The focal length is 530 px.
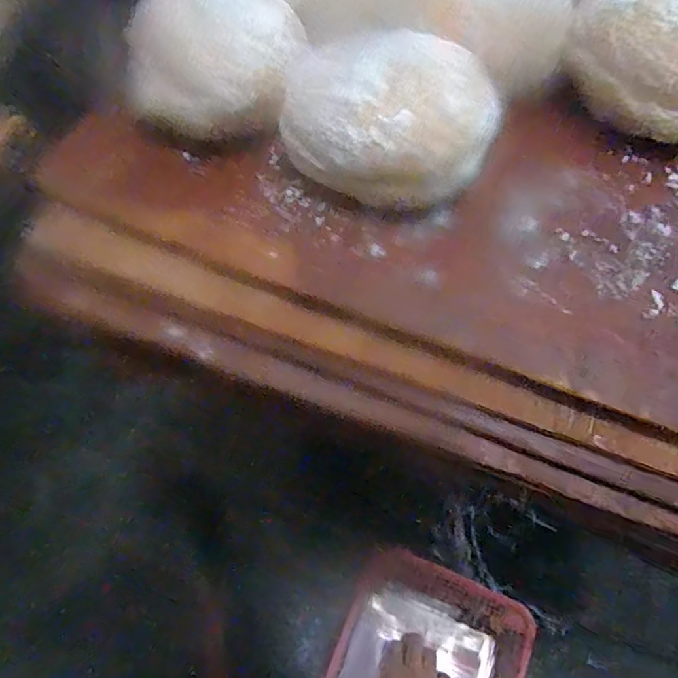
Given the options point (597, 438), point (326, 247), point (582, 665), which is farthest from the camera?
point (582, 665)

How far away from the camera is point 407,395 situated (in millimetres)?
223

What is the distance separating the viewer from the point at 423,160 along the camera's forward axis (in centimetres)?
20.6

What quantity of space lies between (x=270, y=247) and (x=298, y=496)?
0.565 m

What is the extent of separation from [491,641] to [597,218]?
592 mm

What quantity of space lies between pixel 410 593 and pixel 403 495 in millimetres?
122

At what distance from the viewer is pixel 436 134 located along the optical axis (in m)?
0.202

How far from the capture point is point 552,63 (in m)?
0.242

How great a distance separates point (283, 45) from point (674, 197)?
0.608 ft

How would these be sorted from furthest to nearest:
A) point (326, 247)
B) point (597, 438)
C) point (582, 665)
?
point (582, 665), point (326, 247), point (597, 438)

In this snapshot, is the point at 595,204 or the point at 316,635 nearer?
the point at 595,204

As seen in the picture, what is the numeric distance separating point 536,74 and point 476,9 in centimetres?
4.0

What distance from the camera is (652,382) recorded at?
194 mm

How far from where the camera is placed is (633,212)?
22.9 centimetres

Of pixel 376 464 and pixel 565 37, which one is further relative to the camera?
pixel 376 464

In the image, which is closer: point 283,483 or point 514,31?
point 514,31

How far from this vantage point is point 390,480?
2.396ft

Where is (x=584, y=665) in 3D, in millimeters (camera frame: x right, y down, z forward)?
(301, 399, 643)

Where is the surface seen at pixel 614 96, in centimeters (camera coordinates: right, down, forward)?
(12.1, -10.7, 23.2)

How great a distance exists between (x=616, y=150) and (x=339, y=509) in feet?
1.940

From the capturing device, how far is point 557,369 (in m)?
0.197

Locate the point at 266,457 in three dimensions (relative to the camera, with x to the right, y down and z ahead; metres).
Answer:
(-0.101, 0.165, 0.728)

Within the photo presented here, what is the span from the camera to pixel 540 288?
0.213 metres
